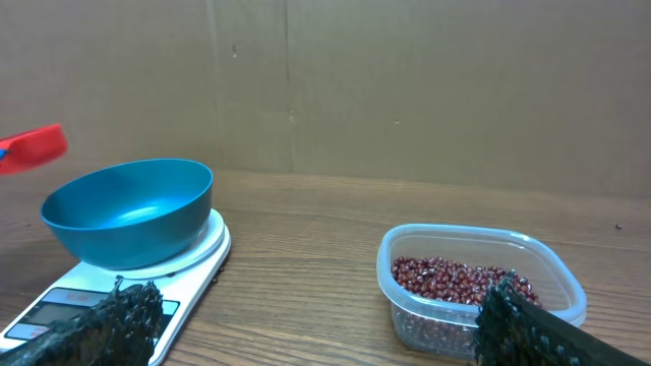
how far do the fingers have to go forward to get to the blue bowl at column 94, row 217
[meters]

0.259 meters

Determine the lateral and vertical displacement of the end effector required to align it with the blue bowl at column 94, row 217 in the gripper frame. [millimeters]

left 271 millimeters and down 127 millimeters

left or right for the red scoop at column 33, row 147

left

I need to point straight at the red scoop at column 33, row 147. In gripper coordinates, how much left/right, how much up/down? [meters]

left 0.254 meters and down 0.021 meters

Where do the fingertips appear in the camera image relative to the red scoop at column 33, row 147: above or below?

below

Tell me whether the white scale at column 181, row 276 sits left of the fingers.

yes

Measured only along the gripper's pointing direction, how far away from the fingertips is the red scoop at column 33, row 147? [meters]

0.198 meters

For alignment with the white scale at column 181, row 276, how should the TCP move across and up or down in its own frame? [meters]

left 0.150 meters and down 0.164 meters

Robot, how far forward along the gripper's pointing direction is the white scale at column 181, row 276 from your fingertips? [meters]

0.201 meters

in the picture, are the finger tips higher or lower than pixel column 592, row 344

higher

